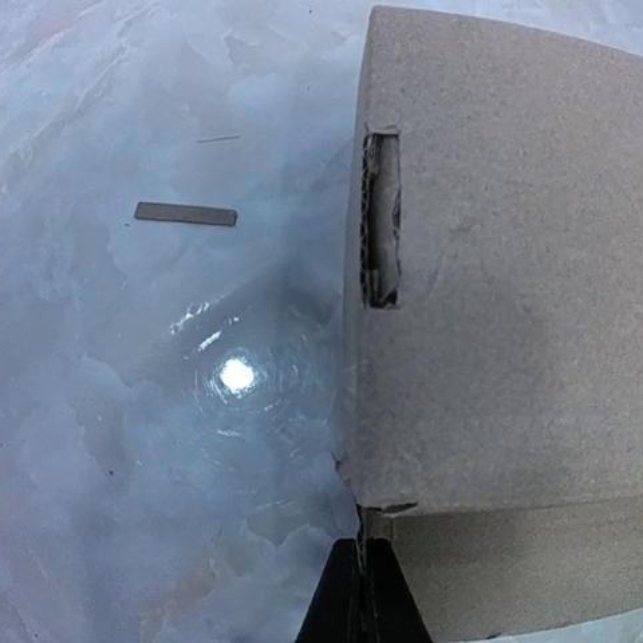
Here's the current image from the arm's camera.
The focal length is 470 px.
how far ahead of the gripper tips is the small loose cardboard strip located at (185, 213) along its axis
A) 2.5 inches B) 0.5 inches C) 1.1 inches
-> A) 2.5 inches
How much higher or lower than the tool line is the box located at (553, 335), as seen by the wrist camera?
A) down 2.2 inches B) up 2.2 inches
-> B) up 2.2 inches
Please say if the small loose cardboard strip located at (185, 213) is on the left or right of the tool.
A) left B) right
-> A) left
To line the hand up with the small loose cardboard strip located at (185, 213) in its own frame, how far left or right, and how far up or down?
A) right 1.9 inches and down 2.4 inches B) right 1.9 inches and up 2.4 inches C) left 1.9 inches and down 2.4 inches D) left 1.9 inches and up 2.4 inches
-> D) left 1.9 inches and up 2.4 inches
